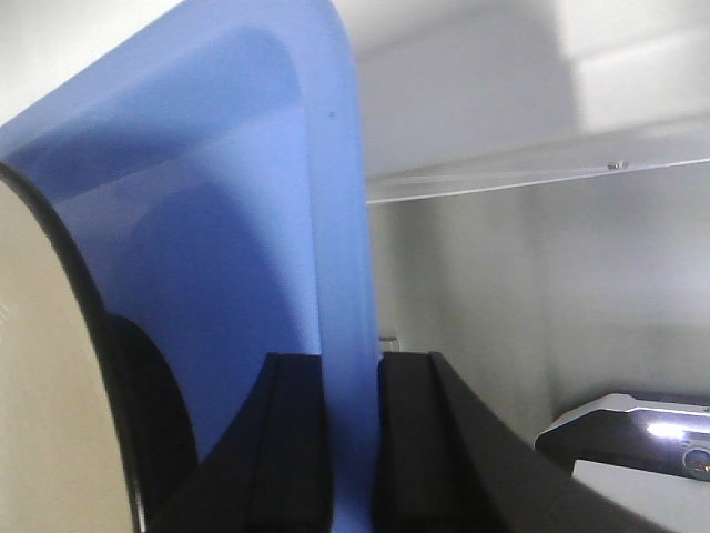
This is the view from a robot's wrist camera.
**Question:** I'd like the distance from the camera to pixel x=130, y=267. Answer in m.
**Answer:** It's 0.23 m away.

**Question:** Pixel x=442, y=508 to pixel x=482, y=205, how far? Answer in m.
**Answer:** Best guess: 0.96 m.

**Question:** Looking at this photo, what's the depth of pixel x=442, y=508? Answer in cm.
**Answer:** Roughly 8 cm from the viewpoint.

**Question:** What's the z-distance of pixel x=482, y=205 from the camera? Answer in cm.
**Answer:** Close to 100 cm.

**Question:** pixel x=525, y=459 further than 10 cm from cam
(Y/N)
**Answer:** N.

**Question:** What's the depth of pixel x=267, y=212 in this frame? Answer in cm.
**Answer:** The camera is 18 cm from pixel x=267, y=212.

